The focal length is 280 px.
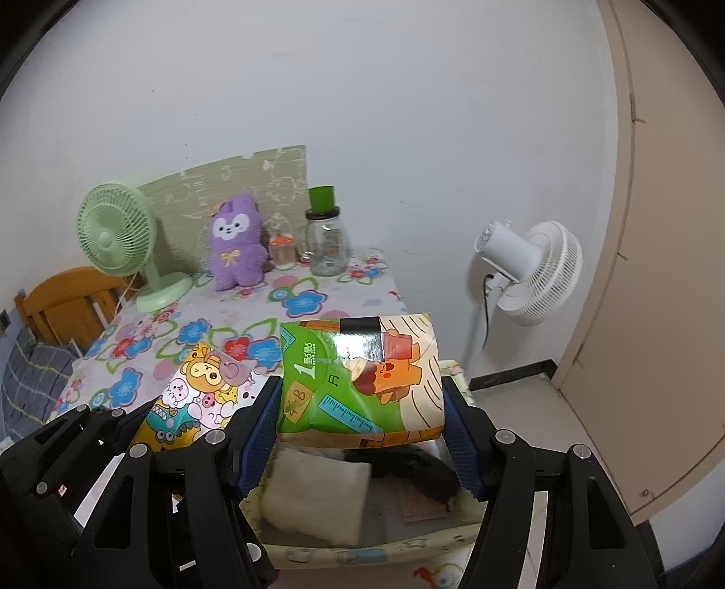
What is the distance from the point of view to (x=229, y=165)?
0.554 metres

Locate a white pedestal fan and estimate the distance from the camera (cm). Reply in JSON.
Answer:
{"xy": [530, 271], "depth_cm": 58.0}

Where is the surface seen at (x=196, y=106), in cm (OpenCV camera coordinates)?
(-39.2, -48.8, 44.7)

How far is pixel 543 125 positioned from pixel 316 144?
65.4 cm

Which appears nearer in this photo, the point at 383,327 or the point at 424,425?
the point at 424,425

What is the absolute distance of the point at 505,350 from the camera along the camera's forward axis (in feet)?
3.396

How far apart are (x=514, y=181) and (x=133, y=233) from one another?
3.091ft

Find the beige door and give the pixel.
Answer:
[670, 271]

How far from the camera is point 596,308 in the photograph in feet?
2.678

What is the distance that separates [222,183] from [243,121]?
0.533 ft

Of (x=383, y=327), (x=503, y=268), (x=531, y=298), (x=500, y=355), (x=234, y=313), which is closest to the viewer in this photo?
(x=383, y=327)

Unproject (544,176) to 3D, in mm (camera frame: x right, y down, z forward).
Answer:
(558, -405, 638)

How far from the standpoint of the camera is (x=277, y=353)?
39.9 cm

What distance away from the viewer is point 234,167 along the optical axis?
1.832ft

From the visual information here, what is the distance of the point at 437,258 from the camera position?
76.1 centimetres

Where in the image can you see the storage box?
(362, 550)

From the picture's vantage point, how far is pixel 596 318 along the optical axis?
32.21 inches

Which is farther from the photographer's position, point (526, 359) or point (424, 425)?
point (526, 359)

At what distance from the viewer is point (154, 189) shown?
0.537m

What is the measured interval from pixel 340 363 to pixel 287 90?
65.5 cm
